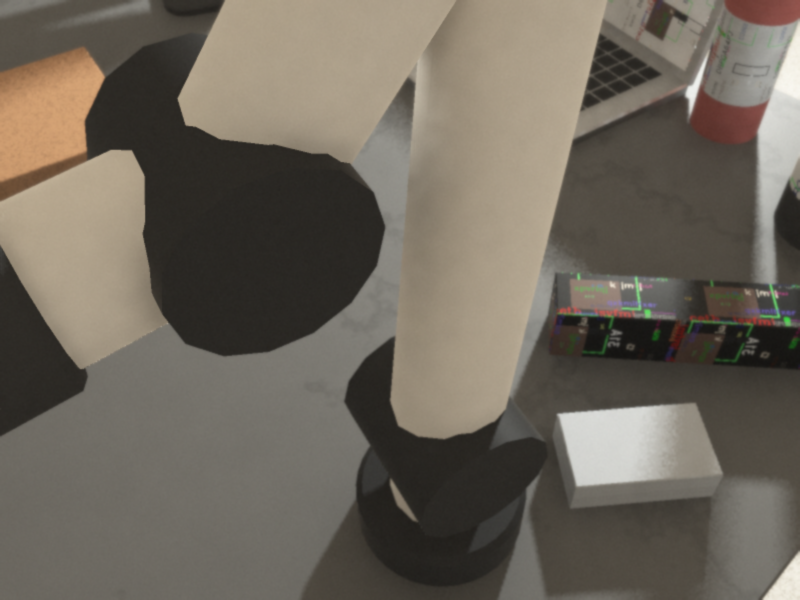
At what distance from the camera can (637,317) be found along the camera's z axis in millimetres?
552

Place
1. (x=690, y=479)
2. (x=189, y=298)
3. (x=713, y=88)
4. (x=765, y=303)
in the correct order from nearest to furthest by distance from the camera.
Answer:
1. (x=189, y=298)
2. (x=690, y=479)
3. (x=765, y=303)
4. (x=713, y=88)

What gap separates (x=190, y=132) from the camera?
0.823 feet

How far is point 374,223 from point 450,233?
0.152 ft

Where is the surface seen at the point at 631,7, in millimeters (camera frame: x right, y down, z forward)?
(223, -282, 809)

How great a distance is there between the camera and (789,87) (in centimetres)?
204.5

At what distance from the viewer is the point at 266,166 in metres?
0.239

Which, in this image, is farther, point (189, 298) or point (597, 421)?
point (597, 421)

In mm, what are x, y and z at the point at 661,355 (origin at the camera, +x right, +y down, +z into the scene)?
(180, 38, 578)

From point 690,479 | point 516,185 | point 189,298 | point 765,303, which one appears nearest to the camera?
point 189,298

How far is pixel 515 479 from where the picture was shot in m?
0.431

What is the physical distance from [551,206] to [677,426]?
26.0 cm

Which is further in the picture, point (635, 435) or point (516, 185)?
point (635, 435)

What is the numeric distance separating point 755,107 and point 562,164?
49.1 cm

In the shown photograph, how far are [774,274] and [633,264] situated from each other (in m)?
0.105

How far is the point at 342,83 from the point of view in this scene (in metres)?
0.237

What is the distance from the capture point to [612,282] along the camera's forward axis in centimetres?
57.2

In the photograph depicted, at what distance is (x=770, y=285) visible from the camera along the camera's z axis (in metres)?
0.568

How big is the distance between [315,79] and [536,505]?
35.3 centimetres

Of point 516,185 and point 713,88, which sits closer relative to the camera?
point 516,185

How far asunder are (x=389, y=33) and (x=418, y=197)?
89 mm

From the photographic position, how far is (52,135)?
72.0cm

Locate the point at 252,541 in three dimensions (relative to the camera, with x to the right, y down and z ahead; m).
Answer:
(-0.088, 0.144, 0.502)
